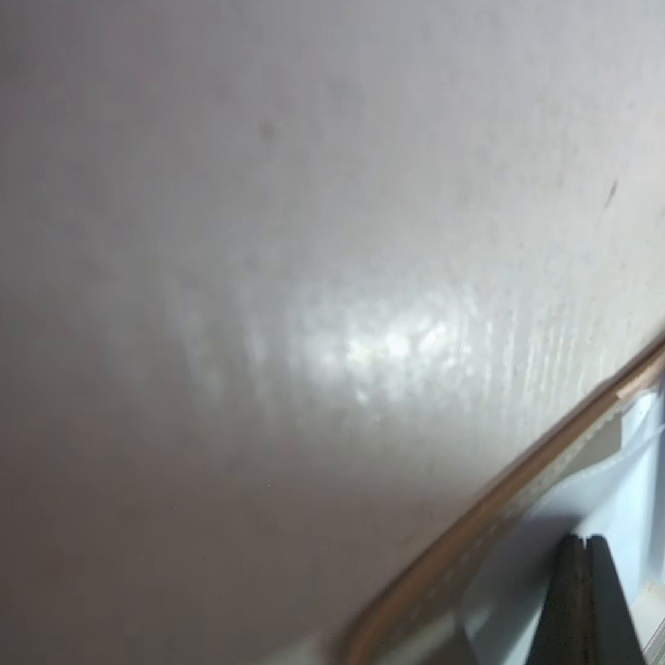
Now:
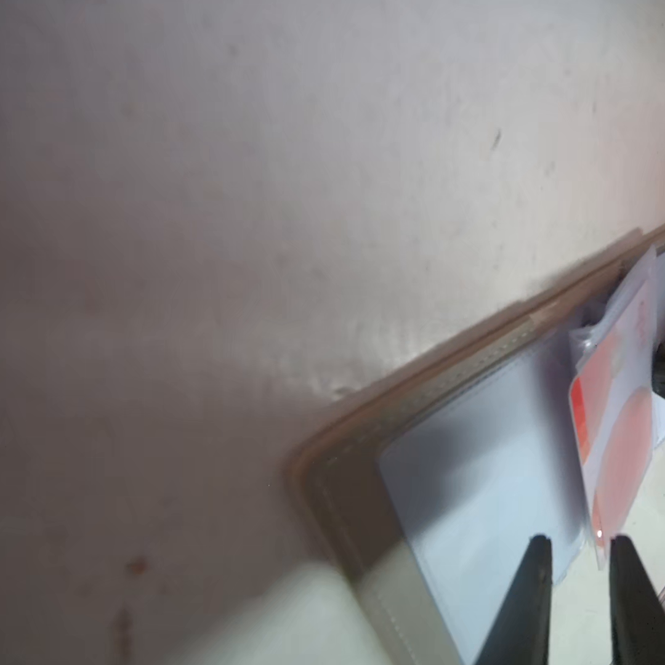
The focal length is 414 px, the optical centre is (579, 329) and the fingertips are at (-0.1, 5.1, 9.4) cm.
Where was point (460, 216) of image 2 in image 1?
[558, 299]
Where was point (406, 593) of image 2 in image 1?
out of view
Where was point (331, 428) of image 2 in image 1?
[395, 586]
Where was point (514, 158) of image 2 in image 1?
[626, 212]
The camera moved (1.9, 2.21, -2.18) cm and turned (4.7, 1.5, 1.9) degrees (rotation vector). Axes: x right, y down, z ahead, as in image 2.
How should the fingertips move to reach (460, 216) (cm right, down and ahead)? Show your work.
In image 1: (558, 299)
Lens distortion: small
Without the rotation = (558, 299) rotated by (-4.7, -1.5, -1.9) degrees = (547, 334)
Shift in y = 334 - 216 = 118 px
Pixels from centre = 334 - 329 = 5 px
Depth = (focal length * move down - pixels from centre * move ahead) / shift = (414 * 2.21 - 5 * (-2.18)) / 118 = (914.94 - (-10.9)) / 118 = 925.84 / 118 = 7.8 cm
Right of the camera = (x - centre x) * depth / focal length = (460 - 579) * 7.8 / 414 = -2.2 cm
Down from the camera = (y - centre y) * depth / focal length = (216 - 329) * 7.8 / 414 = -2.1 cm
Offset = (right, down, depth) - fingertips = (-2.2, -2.1, 7.8) - (-0.1, 5.1, 9.4) = (-2.1, -7.2, -1.6) cm
Would closing now pinch that exact spot? no
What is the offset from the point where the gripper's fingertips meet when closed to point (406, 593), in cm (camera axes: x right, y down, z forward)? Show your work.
In image 1: out of view, so can't triangulate
Depth: about 10.3 cm
Right of the camera: about -4.3 cm
Down from the camera: about 6.2 cm
Offset = (right, down, depth) - fingertips = (-4.3, 6.2, 10.3) - (-0.1, 5.1, 9.4) = (-4.2, 1.1, 0.9) cm
Would closing now pinch that exact spot? maybe
